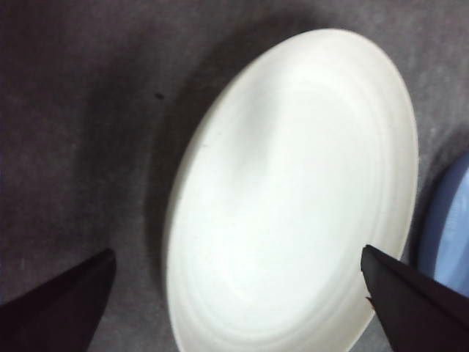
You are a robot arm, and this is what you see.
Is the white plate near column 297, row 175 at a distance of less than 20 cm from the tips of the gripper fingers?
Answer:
yes
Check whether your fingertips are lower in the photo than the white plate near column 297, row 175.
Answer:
yes
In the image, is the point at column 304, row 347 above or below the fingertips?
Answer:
below
